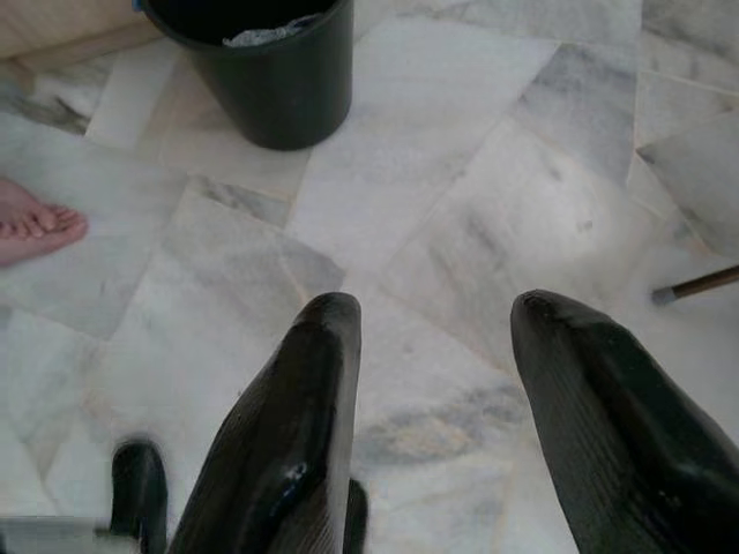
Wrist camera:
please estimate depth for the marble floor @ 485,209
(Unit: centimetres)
It's about 77.5 centimetres away.

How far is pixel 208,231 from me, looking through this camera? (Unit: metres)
Depth: 0.781 metres.

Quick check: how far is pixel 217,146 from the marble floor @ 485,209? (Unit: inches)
Around 18.9 inches.

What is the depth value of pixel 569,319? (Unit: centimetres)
Pixel 569,319 sits about 7.7 centimetres away.

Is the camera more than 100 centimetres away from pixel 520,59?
No.

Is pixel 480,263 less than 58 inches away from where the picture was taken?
Yes.

